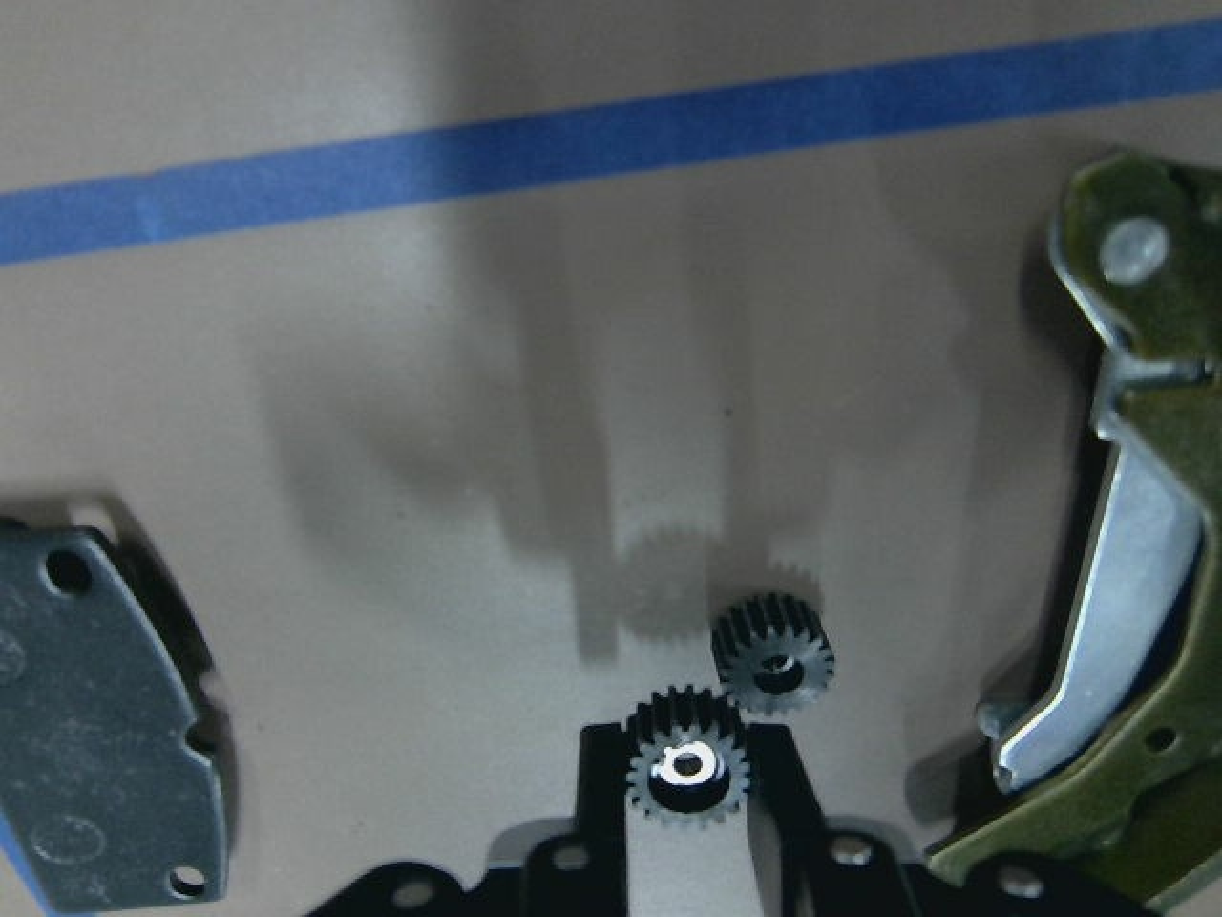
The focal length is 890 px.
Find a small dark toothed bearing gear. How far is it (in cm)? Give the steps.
Position in the image: (774, 658)
Edges: (749, 598), (793, 708)
Span in pixels = √((793 − 749)² + (708 − 598)²) = 118 px
True span ≈ 2.2 cm
Depth = focal length × true span ÷ span in pixels = 890 × 2.2 ÷ 118 = 16.6 cm
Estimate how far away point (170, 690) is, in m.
0.155
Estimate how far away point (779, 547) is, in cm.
16.3
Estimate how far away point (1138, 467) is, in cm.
14.4
